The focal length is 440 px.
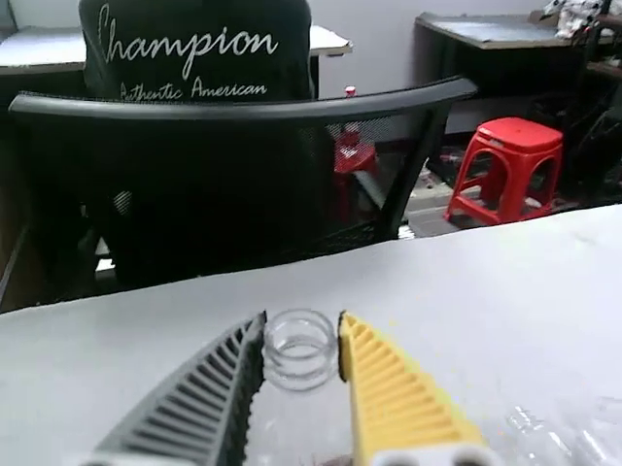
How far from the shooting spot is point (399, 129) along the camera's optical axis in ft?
1.72

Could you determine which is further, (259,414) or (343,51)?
(343,51)

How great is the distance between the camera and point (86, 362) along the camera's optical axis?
15.20 inches

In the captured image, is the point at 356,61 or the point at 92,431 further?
the point at 356,61

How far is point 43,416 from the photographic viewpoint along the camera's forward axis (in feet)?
1.12

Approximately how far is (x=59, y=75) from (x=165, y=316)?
51.35 inches

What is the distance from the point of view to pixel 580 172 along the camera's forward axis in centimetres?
180.1

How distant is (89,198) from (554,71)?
2239 mm

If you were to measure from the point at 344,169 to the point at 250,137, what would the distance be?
138 mm

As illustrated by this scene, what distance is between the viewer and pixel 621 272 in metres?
0.49

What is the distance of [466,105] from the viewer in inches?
85.24

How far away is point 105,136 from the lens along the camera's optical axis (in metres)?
0.43

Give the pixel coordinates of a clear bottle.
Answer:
(299, 357)

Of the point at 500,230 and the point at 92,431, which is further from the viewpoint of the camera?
the point at 500,230

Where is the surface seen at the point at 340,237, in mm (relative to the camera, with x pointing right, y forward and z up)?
(42, 642, -6)

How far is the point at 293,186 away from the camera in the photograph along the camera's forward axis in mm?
530

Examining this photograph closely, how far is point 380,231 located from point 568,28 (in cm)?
171.5

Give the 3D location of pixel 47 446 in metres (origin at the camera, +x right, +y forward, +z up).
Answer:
(-0.196, 0.324, -0.158)
